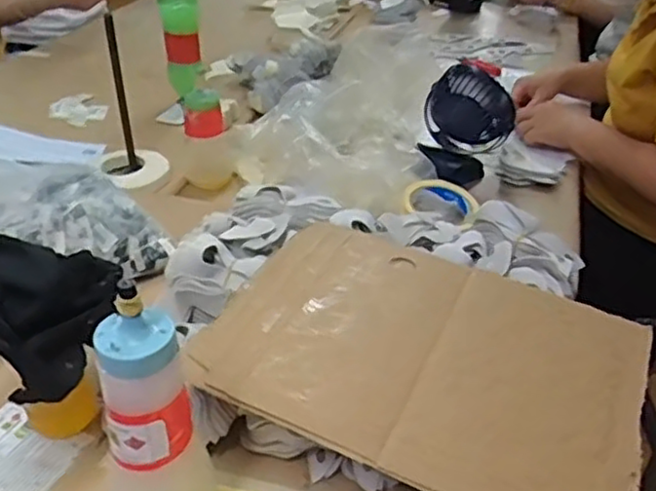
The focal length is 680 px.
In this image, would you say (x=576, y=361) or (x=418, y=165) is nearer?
(x=576, y=361)

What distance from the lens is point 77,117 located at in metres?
1.108

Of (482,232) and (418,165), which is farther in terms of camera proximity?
(418,165)

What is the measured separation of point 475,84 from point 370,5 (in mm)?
820

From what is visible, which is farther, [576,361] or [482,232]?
[482,232]

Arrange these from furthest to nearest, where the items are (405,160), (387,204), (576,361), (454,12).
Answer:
1. (454,12)
2. (405,160)
3. (387,204)
4. (576,361)

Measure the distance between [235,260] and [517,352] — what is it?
0.283 metres

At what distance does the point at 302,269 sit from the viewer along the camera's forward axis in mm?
603

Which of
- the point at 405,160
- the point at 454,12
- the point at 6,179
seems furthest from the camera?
the point at 454,12

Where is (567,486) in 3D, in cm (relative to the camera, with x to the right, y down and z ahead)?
(16.1, 16.2, 45.1)

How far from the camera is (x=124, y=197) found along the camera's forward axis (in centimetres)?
70.7

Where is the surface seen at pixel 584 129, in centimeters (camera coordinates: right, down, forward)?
(37.0, -16.8, 98.2)

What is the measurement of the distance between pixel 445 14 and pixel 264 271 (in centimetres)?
122.0

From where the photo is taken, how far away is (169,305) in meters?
0.665

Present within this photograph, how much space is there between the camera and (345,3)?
5.329ft

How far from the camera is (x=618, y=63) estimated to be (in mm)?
1027

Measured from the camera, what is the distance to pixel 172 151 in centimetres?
96.9

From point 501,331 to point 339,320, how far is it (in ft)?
0.439

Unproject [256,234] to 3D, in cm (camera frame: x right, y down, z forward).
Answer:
(-7.2, -1.1, 69.8)

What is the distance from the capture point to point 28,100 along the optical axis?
3.924 ft

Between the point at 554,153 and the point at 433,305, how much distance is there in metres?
0.582

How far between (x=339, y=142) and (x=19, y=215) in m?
0.501

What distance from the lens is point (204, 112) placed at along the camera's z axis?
35.05 inches
